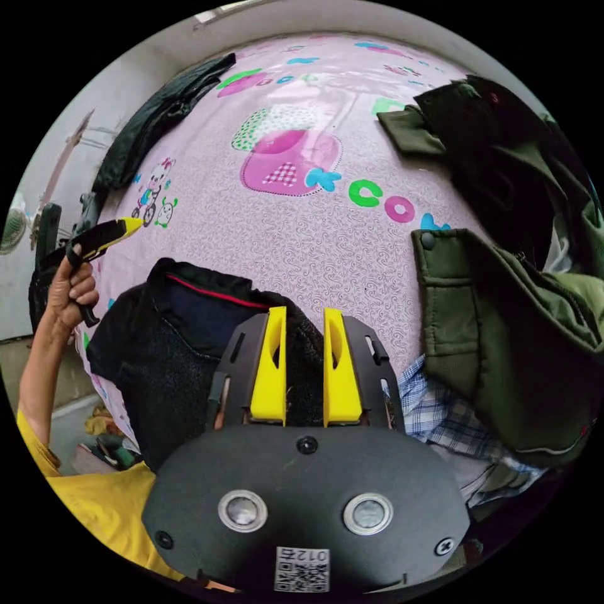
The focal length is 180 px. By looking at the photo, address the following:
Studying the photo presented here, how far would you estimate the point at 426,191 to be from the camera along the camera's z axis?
0.582 ft

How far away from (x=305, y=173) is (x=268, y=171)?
0.189 ft

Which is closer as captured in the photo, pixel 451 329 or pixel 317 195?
pixel 451 329

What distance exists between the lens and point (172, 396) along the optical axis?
0.825ft

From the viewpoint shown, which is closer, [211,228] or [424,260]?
[424,260]

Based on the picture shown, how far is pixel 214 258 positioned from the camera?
0.236 m

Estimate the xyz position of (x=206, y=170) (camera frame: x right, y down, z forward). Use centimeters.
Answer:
(-17.7, -25.2, 23.7)

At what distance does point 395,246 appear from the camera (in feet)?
0.629

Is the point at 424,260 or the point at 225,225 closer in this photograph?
the point at 424,260

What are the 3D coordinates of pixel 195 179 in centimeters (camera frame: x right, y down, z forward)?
(-20.2, -24.0, 24.2)

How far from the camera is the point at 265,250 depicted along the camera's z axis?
221 millimetres

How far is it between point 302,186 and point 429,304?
21.9cm

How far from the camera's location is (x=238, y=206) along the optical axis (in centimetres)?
22.6

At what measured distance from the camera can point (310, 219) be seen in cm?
20.9

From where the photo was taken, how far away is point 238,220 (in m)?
0.227

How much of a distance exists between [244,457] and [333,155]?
1.030 feet

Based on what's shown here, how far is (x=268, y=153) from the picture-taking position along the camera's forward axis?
0.215 metres

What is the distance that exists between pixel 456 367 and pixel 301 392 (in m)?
0.184

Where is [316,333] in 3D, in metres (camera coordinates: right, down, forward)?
(0.015, 0.030, 0.204)

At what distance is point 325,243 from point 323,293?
0.061 metres

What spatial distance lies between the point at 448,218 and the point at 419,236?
6.7 centimetres
